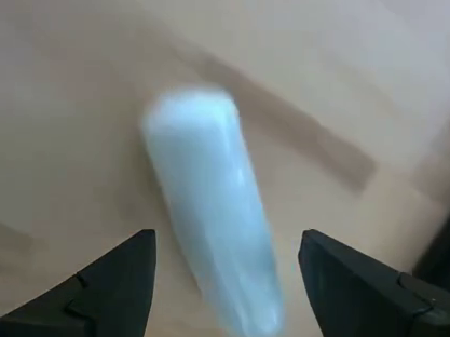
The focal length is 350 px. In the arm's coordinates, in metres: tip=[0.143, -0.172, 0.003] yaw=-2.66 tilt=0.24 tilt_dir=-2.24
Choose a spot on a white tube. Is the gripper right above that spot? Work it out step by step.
White tube: at (210, 212)
Spot straight below the gripper: (232, 243)
Gap right in the image ≈ -0.007 m
Gap up in the image ≈ 0.010 m
Image right, in the arm's axes = (cos(yaw), sin(yaw)) = (cos(-2.66), sin(-2.66)) = (-0.886, -0.463)
Image up, in the arm's axes = (-sin(yaw), cos(yaw)) = (0.463, -0.886)
Move = gap right · image right + gap up · image up = -0.007 · (-0.886, -0.463) + 0.010 · (0.463, -0.886) = (0.011, -0.006) m
Goal = tip + move = (0.143, -0.172) + (0.011, -0.006) = (0.154, -0.178) m
Distance to move = √(0.011² + (-0.006)²) = 0.013 m
Lined up (within 0.02 m)? 0.013 < 0.02, so yes
